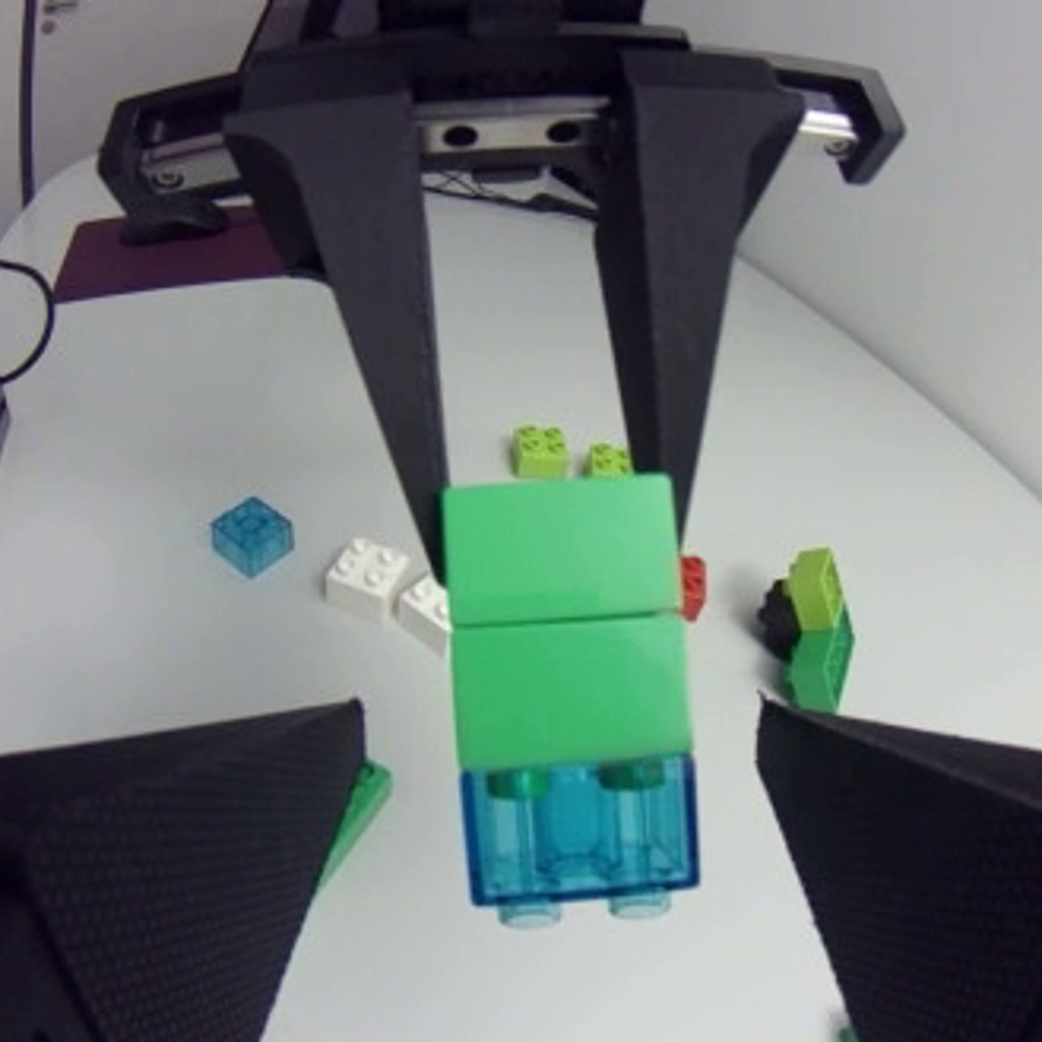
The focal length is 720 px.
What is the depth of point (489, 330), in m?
0.607
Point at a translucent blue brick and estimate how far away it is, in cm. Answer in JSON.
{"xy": [581, 828], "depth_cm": 9.3}
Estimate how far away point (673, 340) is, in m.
0.103
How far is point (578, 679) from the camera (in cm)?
9.2
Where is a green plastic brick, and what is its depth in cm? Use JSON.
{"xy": [568, 685], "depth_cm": 9.2}
